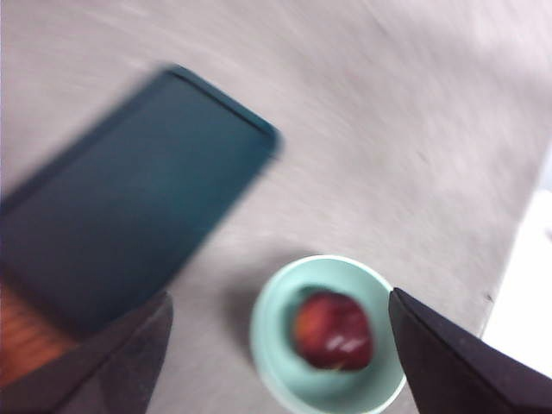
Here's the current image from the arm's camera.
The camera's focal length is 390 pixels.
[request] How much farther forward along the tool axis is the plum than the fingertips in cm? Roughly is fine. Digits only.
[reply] 14
